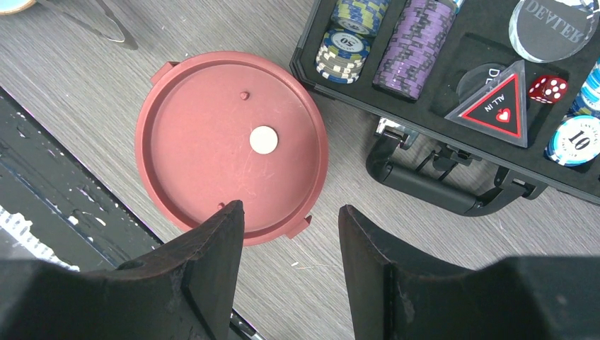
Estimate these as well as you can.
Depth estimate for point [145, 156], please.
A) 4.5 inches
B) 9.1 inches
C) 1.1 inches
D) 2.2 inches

B

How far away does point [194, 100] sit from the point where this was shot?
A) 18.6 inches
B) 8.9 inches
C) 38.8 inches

B

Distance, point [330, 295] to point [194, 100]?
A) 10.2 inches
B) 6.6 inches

A

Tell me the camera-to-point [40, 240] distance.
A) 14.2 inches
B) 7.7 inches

A

